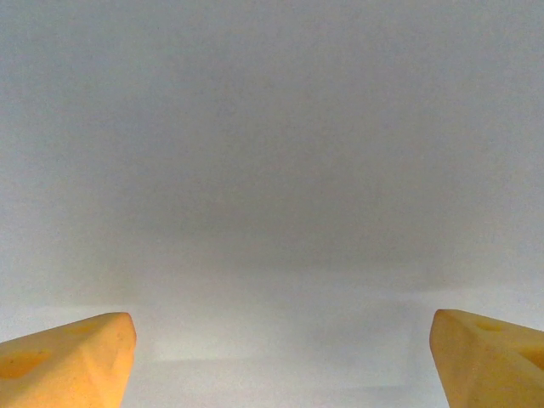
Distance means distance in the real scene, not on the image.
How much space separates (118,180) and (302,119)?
2.03 inches

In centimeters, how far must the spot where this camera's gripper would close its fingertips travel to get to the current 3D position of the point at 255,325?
1.8

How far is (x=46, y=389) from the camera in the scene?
6.0 cm

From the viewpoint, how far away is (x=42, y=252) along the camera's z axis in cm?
9.7

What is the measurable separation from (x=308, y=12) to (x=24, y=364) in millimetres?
100

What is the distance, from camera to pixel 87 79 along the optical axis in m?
0.08

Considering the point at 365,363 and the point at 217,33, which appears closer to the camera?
the point at 217,33

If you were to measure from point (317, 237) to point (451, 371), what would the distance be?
0.156 ft

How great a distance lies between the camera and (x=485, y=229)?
97mm

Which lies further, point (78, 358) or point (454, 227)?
point (454, 227)

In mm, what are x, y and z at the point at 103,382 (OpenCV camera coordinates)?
(-41, 42, 78)

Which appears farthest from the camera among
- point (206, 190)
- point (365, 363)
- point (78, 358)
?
point (365, 363)

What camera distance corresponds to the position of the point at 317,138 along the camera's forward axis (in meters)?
0.09

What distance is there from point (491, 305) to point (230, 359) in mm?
88

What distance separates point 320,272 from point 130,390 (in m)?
0.08

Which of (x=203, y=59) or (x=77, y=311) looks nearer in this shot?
(x=203, y=59)

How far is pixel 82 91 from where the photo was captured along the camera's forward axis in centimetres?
8.1

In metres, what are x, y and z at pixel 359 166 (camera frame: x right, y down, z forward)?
(0.022, -0.010, 0.089)

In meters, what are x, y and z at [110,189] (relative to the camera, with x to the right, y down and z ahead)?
(-0.045, -0.004, 0.090)

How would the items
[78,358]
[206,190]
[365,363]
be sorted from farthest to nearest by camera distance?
[365,363], [206,190], [78,358]

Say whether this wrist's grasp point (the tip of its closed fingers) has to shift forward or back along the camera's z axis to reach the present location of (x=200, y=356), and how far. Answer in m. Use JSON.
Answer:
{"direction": "forward", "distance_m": 0.020}

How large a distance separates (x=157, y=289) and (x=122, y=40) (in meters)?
0.07

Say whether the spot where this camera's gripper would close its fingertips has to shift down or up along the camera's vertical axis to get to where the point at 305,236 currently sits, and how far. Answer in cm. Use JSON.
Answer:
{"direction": "up", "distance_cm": 2.6}

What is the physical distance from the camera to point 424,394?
0.398 ft

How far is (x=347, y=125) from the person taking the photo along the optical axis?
85 mm

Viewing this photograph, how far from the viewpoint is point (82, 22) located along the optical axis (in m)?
0.08

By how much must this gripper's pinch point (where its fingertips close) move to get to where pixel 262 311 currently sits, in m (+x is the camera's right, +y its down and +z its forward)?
(-0.006, -0.001, 0.013)
